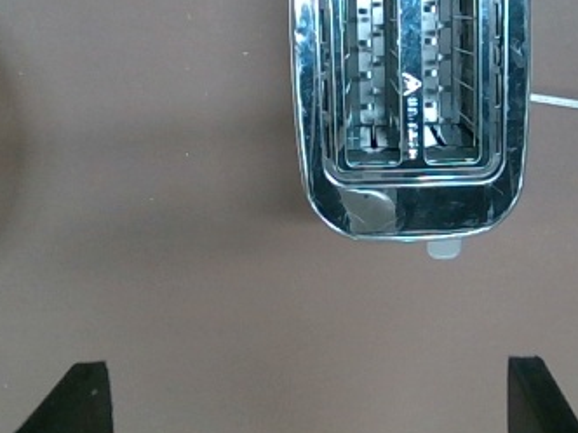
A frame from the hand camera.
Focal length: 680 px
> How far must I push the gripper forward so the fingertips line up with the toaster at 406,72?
11.3 inches
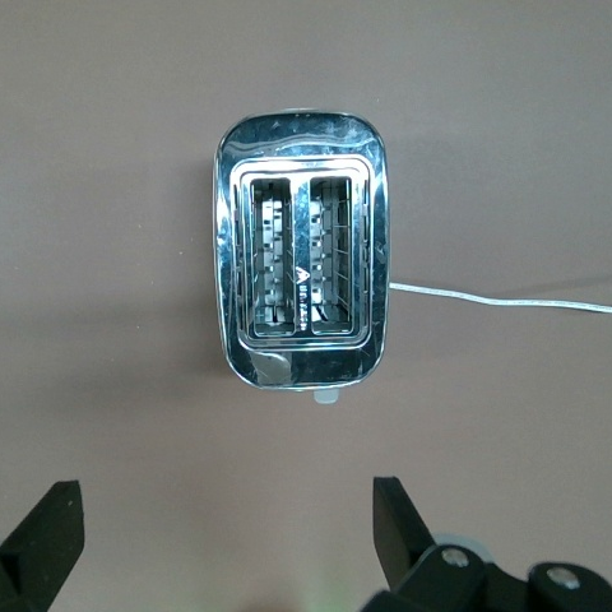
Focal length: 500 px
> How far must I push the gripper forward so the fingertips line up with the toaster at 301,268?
11.3 inches
